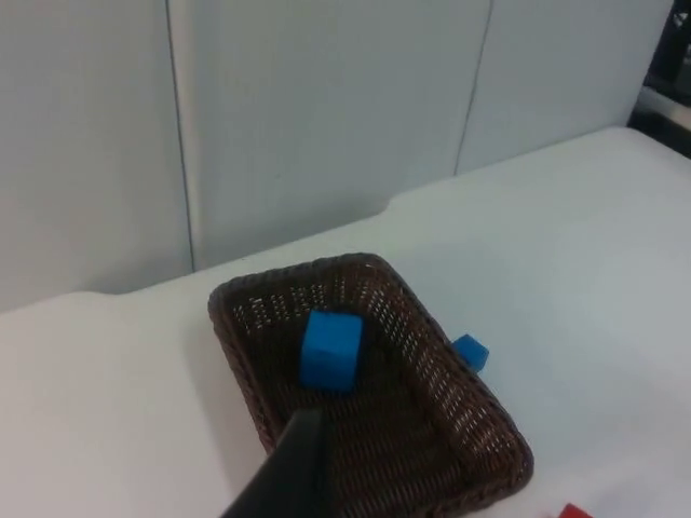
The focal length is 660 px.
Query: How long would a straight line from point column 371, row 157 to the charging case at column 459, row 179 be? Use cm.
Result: no charging case in this image
Query: The blue cube at column 470, row 352 is how far from point column 632, row 54? Use cm.
Result: 63.4
